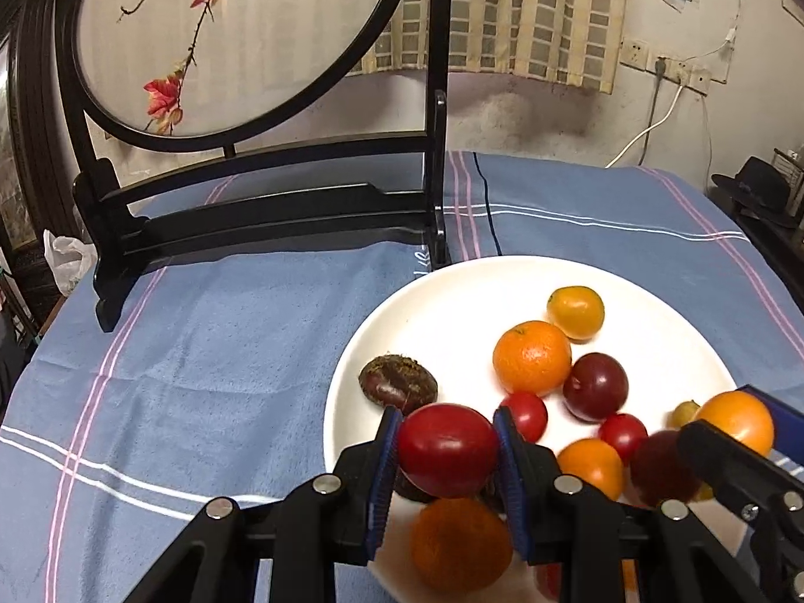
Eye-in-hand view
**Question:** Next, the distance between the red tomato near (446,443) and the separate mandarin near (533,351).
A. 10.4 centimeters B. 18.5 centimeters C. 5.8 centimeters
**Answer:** A

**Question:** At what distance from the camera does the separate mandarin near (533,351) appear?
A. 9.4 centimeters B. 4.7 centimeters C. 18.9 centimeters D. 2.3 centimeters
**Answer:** C

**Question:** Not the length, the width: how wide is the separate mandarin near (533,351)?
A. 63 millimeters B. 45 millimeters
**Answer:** B

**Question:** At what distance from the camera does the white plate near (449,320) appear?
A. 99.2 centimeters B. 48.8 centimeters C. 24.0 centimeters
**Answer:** C

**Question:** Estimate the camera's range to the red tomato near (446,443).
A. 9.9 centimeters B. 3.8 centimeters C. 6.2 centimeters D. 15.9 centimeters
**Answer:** A

